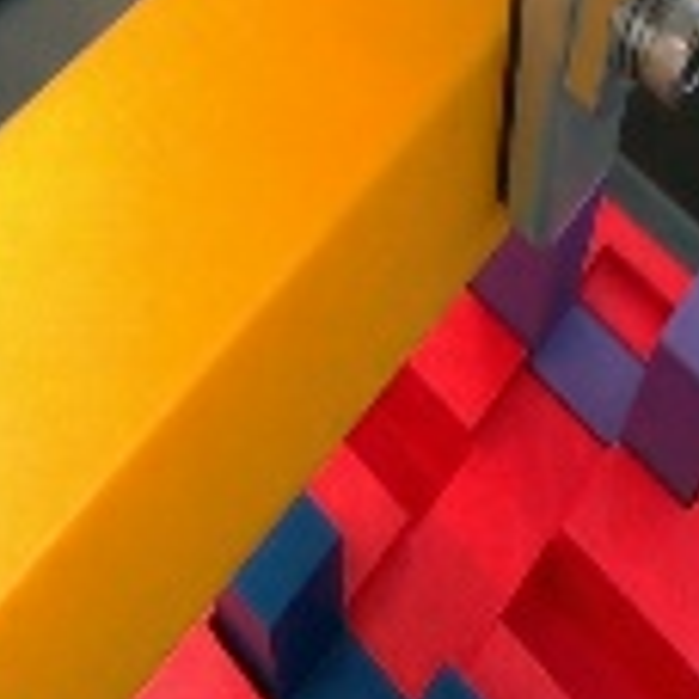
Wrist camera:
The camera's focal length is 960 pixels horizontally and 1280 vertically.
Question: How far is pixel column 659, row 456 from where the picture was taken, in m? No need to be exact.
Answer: 0.33 metres.

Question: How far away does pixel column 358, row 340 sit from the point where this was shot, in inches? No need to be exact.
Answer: 5 inches.

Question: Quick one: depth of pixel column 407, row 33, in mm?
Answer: 114 millimetres.

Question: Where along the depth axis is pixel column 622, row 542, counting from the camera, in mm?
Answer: 332 millimetres.

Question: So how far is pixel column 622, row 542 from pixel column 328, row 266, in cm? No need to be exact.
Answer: 25 centimetres.

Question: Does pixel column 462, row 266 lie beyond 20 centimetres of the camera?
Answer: Nope.

